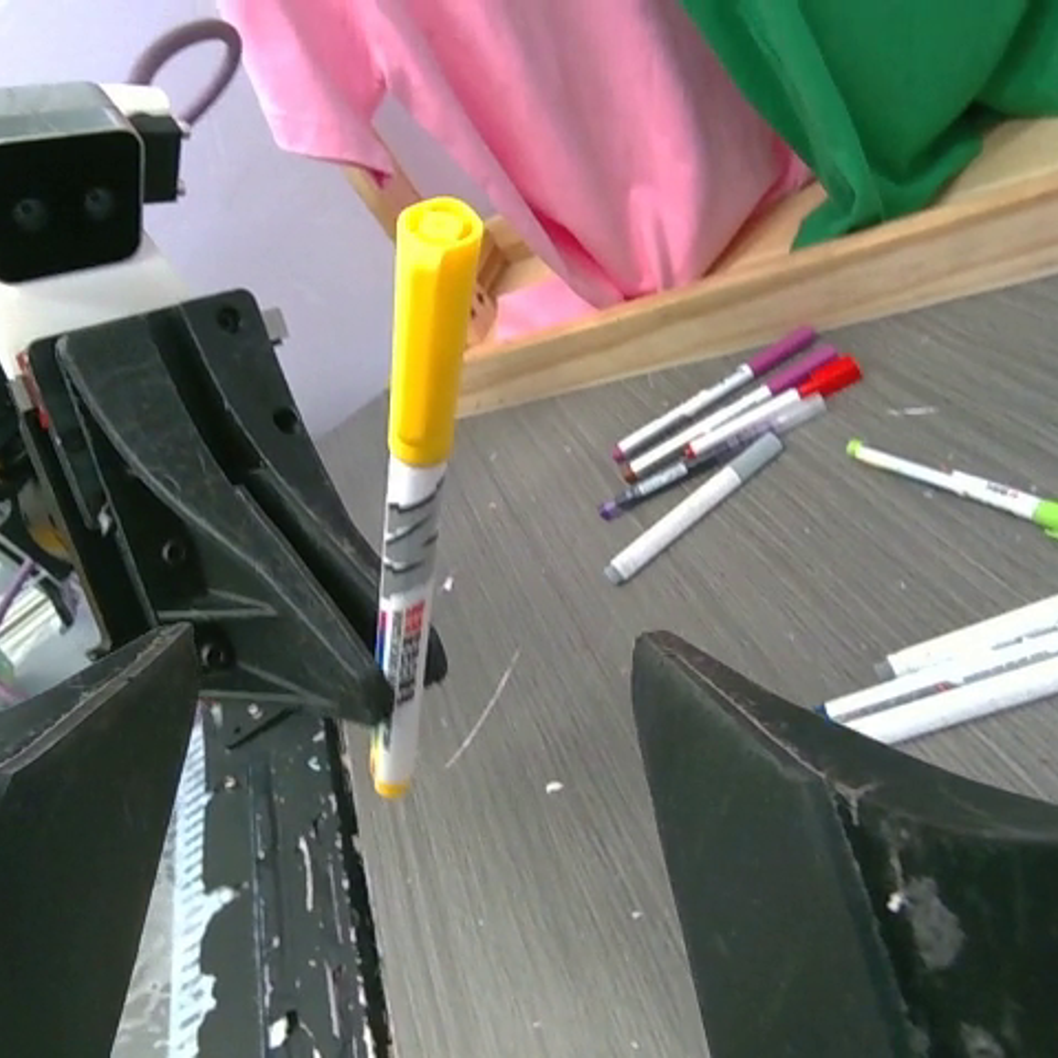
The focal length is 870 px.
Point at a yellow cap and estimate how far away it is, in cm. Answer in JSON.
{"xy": [439, 230], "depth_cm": 12.2}
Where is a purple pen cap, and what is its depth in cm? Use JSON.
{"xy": [801, 336], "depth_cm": 52.5}
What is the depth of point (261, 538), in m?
0.20
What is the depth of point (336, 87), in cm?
48.9
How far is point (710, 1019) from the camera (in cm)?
10.9
